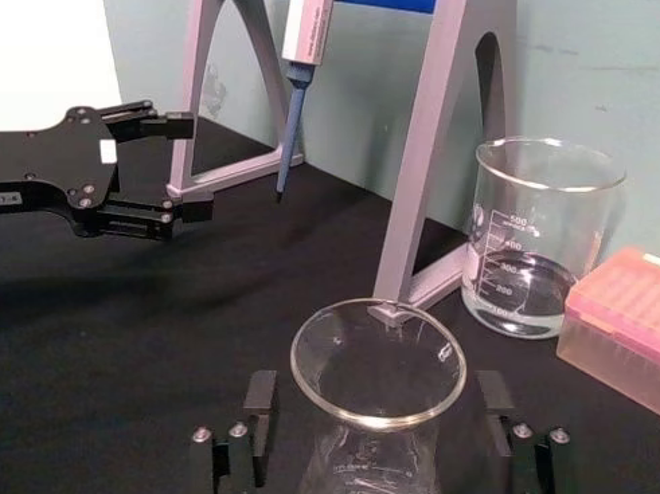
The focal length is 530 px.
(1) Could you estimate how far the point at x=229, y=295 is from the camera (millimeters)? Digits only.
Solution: 409
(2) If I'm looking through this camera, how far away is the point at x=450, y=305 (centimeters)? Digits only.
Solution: 39.9
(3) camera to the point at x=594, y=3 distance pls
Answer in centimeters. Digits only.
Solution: 34.1
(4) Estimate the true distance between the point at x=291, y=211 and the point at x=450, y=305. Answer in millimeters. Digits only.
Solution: 201
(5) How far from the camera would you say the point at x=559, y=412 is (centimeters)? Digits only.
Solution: 31.1
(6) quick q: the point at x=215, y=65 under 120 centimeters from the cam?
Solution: Yep.
